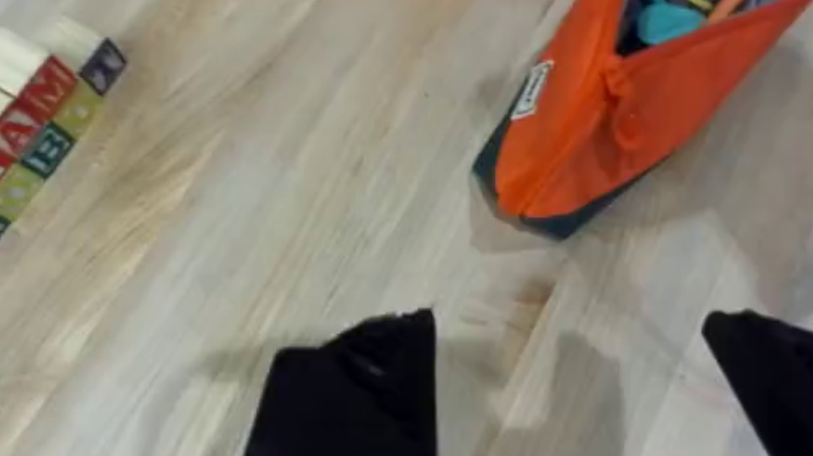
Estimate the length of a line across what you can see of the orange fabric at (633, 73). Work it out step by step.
Actual size ≈ 10.0 cm
Edges: (567, 15), (697, 129)
Size in the image = √((697 - 567)² + (129 - 15)²) = 173 px
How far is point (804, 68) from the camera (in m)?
0.416
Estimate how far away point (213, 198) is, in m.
0.362
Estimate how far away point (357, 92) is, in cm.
38.3
